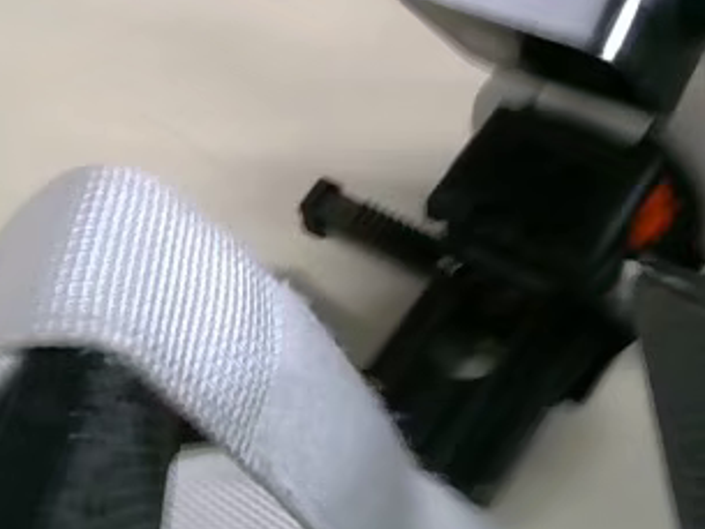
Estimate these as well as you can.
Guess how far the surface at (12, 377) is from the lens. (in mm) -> 72 mm
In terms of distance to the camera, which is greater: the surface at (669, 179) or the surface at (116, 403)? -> the surface at (669, 179)
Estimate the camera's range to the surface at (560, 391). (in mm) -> 190 mm
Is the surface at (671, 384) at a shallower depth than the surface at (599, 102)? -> yes
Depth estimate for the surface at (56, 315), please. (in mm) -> 76 mm
